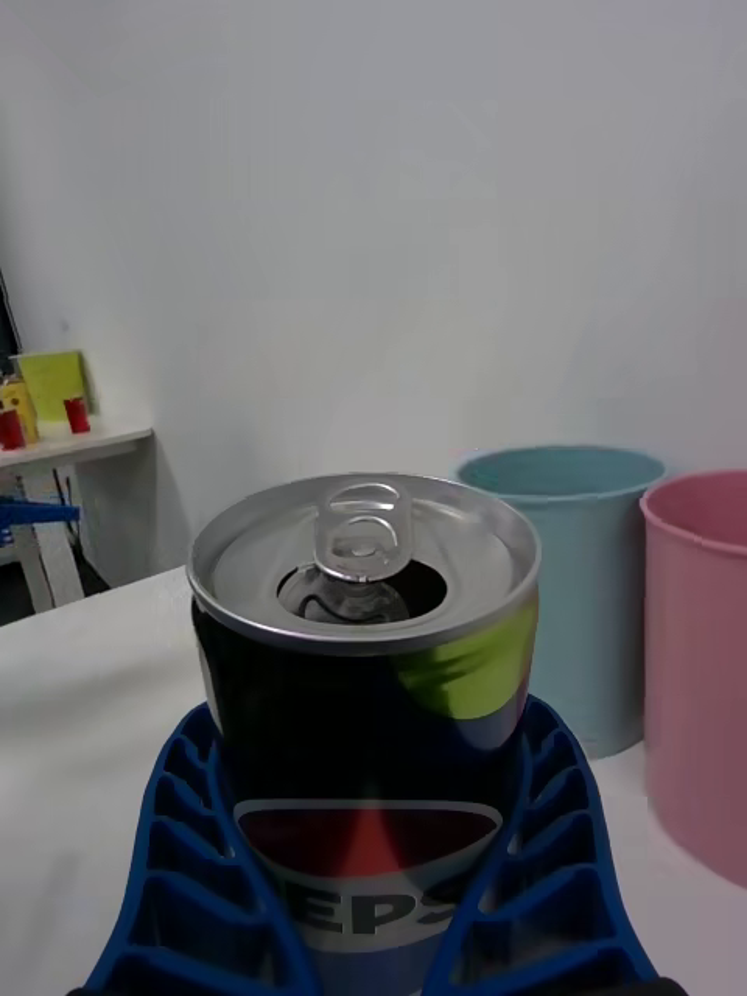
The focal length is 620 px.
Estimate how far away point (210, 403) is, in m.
1.26
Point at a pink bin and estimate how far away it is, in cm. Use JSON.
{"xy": [696, 557], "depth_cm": 33.0}
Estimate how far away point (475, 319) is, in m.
0.64
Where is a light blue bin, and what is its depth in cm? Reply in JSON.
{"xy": [587, 517], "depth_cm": 41.3}
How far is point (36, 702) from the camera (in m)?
0.64
